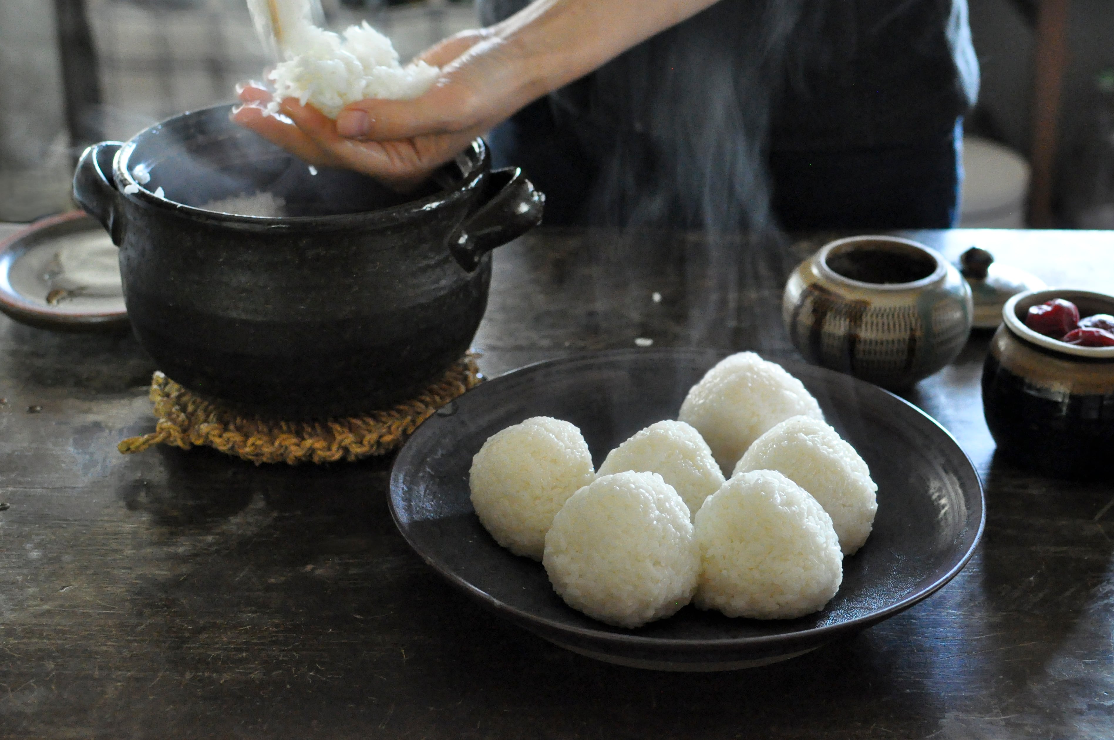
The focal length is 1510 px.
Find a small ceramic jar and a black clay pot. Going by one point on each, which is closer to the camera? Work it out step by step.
Small ceramic jar: pixel (878, 310), depth ≈ 90.9 cm
Black clay pot: pixel (297, 266), depth ≈ 78.8 cm
Compare the depths: 78.8 < 90.9
Closer to the camera: black clay pot
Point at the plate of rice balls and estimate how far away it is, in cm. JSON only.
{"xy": [688, 505], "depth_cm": 76.1}
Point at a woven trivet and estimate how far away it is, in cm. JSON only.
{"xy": [294, 435], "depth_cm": 85.7}
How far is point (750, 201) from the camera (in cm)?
122.3
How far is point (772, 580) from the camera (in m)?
0.695
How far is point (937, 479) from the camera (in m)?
0.784
